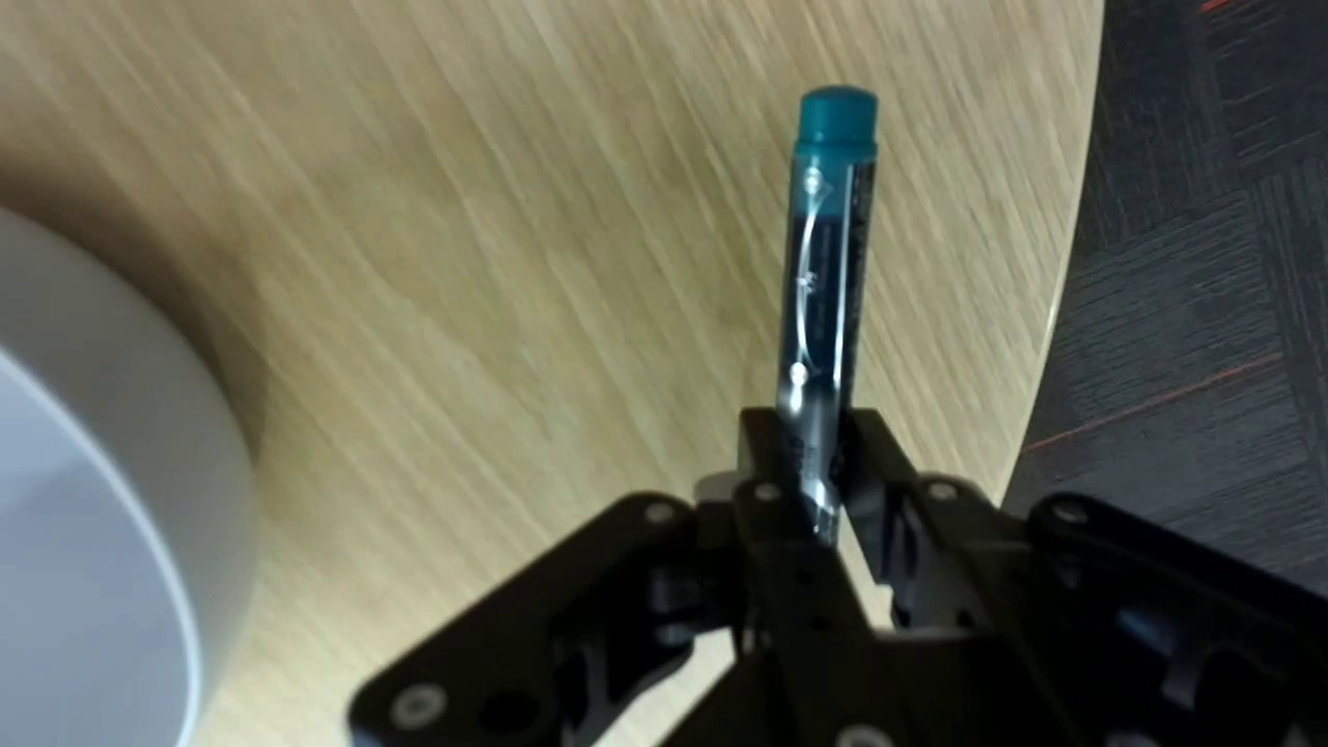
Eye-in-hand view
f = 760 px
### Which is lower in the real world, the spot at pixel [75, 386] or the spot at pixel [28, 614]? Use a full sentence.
Of the spot at pixel [75, 386] and the spot at pixel [28, 614], the spot at pixel [28, 614] is lower.

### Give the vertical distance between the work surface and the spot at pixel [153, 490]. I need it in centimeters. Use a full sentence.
Measured up from the work surface, the spot at pixel [153, 490] is at 6.1 cm.

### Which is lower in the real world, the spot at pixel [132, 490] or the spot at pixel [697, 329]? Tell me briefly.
The one that's lower is the spot at pixel [697, 329].

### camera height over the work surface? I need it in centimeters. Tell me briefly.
The lens's height over the work surface is 17.3 cm.

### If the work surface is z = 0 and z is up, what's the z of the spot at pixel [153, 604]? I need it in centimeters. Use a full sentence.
Relative to the work surface, the height of the spot at pixel [153, 604] is 1.9 cm.

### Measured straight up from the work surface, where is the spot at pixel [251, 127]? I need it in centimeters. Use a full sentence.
The spot at pixel [251, 127] is 0.0 cm above the work surface.

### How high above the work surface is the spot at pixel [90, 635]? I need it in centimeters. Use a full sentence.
Measured up from the work surface, the spot at pixel [90, 635] is at 2.0 cm.

